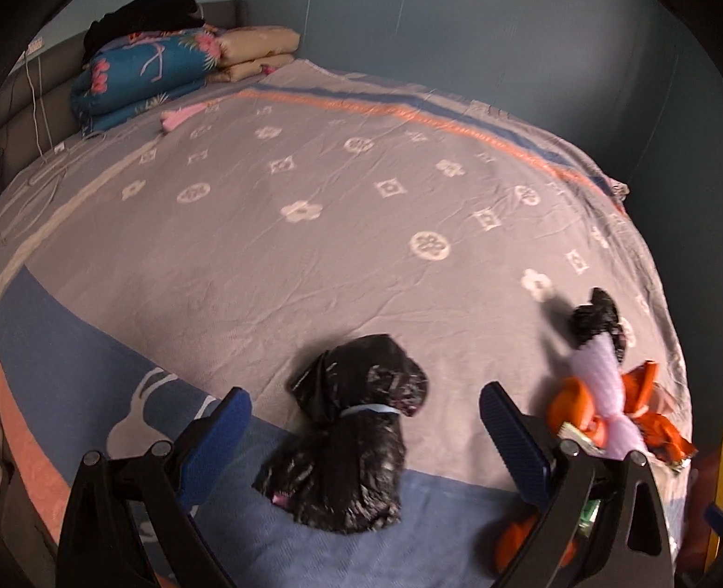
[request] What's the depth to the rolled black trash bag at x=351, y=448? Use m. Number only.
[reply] 0.136
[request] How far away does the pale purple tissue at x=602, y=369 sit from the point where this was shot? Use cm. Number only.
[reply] 17.1
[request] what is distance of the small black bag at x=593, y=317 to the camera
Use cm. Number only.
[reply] 20.9
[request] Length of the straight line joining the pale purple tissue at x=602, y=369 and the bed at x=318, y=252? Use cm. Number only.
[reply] 28.3
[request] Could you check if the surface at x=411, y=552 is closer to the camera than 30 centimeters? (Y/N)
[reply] Y
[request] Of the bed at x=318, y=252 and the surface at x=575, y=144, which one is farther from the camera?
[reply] surface at x=575, y=144
